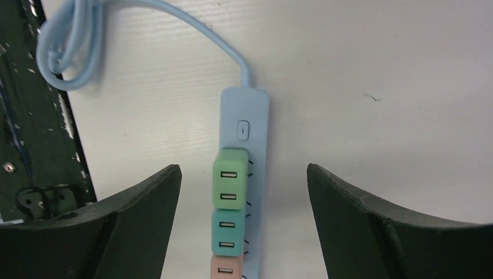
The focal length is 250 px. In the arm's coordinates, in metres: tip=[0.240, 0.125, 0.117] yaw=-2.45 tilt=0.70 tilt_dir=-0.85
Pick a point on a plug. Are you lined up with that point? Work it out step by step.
Plug: at (230, 168)
Spot straight below the gripper: (246, 141)
Offset right in the picture ≈ -0.011 m
Offset up in the picture ≈ -0.012 m
Picture right, in the arm's axes = (cos(yaw), sin(yaw)) = (cos(-2.45), sin(-2.45)) = (-0.770, -0.638)
Picture up, in the arm's axes = (-sin(yaw), cos(yaw)) = (0.638, -0.770)
Move = offset right × picture right + offset up × picture up = -0.011 × (-0.770, -0.638) + (-0.012) × (0.638, -0.770) = (0.001, 0.016) m
Goal = tip + move = (0.240, 0.125) + (0.001, 0.016) = (0.241, 0.141) m
Distance to move = √(0.001² + 0.016²) = 0.016 m
Lined up (within 0.02 m)? 0.016 < 0.02, so yes
